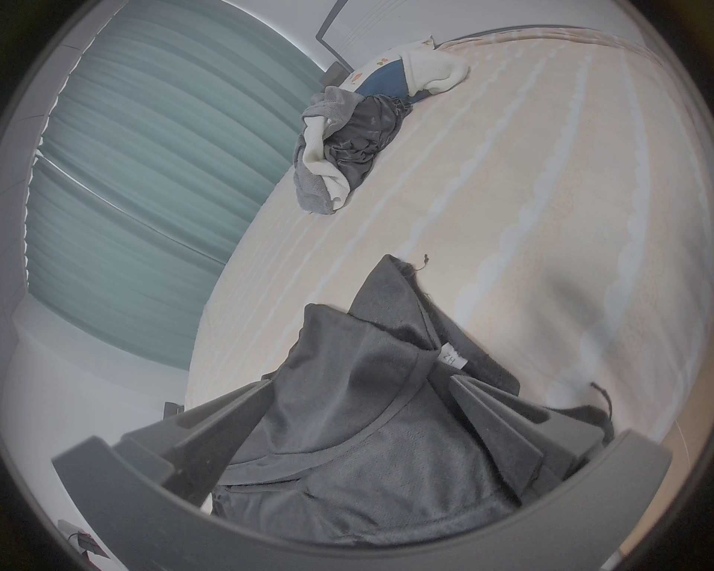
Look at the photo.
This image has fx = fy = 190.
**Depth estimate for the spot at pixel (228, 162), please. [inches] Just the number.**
41.8

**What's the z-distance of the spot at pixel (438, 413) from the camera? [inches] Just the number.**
3.4

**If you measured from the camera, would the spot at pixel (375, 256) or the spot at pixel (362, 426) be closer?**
spot at pixel (362, 426)

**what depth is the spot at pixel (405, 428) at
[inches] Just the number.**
3.6

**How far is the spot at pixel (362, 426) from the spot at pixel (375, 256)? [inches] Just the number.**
5.9

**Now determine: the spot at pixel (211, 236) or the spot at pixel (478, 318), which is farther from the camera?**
spot at pixel (211, 236)

